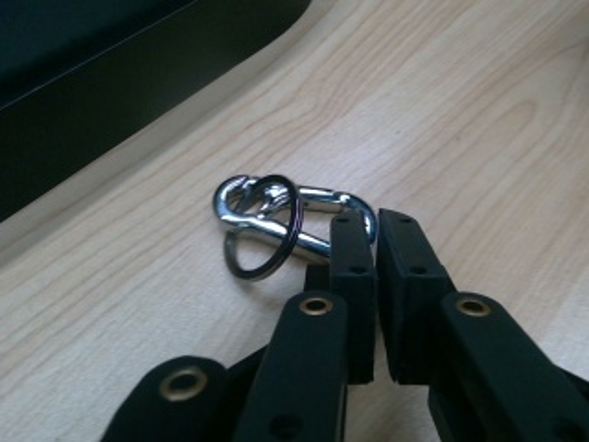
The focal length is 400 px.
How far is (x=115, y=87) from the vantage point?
0.411ft

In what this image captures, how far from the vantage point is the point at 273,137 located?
137 millimetres

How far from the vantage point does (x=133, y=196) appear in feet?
0.42

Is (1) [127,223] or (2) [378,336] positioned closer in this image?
(2) [378,336]

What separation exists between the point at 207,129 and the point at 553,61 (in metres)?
0.14

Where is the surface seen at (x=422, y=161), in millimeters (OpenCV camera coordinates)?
(42, -20, 129)

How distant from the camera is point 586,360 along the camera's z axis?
95mm

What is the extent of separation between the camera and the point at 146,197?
0.419 feet

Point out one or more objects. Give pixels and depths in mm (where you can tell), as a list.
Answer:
- silver carabiner [310, 197]: 105 mm
- dark key ring [262, 229]

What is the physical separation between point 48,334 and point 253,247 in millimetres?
57

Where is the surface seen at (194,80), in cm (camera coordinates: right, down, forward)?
(-3.5, -5.0, 14.4)

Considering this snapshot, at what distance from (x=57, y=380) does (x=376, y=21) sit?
0.17 m

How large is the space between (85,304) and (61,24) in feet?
0.40

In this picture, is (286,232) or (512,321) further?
(286,232)

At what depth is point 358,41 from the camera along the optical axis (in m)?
0.16

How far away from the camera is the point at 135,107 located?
0.14 metres

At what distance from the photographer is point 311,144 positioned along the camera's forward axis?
134 millimetres
